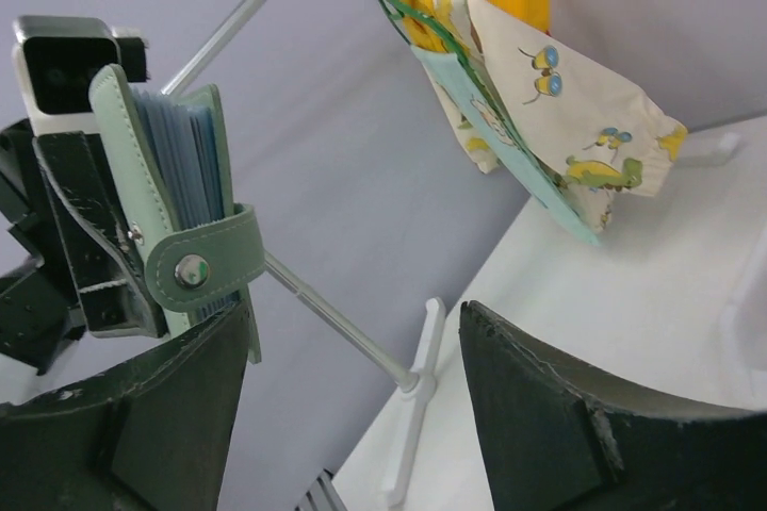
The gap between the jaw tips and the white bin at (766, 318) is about 372 millimeters.
